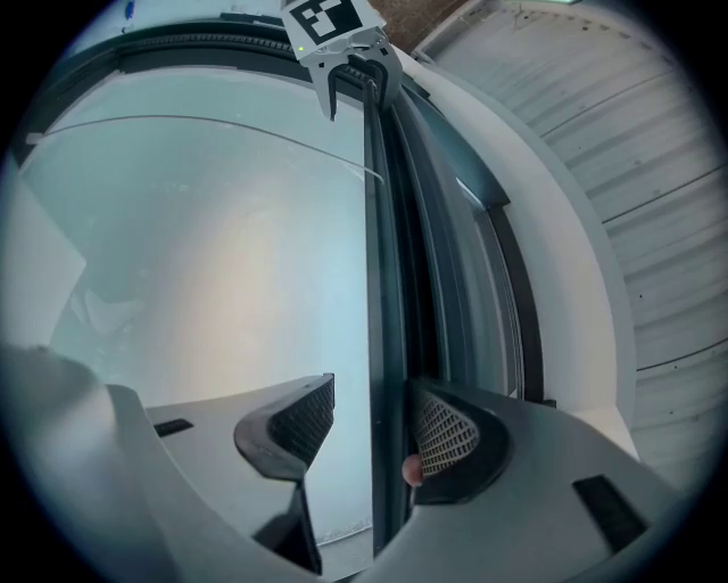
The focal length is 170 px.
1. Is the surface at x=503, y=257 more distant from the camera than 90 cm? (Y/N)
N.
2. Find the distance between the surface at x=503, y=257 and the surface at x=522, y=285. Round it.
14 cm.
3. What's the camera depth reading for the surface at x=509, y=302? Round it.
56 cm.
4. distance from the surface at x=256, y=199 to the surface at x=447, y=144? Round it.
59 cm.
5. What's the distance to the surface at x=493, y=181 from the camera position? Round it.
54 cm.
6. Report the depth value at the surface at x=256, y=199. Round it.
16 cm.
